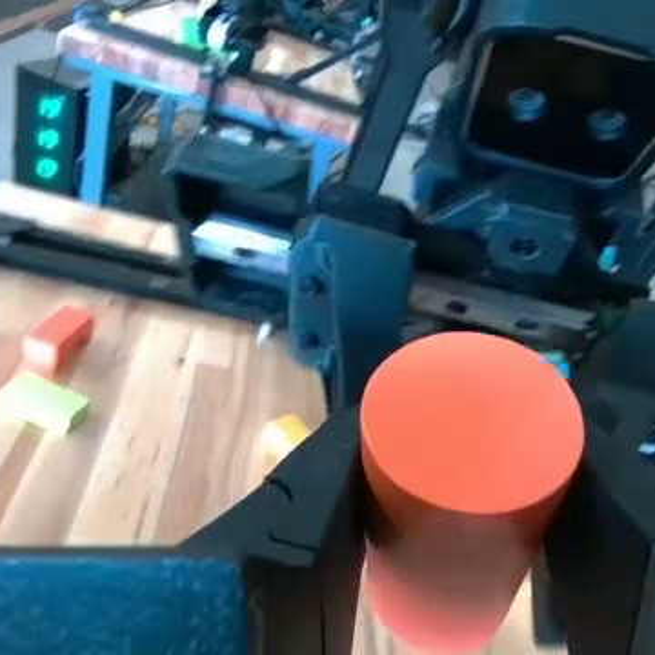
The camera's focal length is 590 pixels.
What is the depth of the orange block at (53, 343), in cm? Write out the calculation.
Real size ≈ 6.9 cm
Endpoints: (30, 366), (86, 311)
Apparent size = √((86 - 30)² + (366 - 311)²) = 78 px
Depth = focal length × real size / apparent size = 590 × 6.9 / 78 = 52.2 cm
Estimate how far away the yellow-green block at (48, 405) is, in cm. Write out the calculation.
Real size ≈ 6.8 cm
Endpoints: (4, 386), (81, 420)
Apparent size = √((81 - 4)² + (420 - 386)²) = 84 px
Depth = focal length × real size / apparent size = 590 × 6.8 / 84 = 47.8 cm
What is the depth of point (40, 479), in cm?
43.9
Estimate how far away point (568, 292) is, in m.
0.164
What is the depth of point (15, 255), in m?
0.617
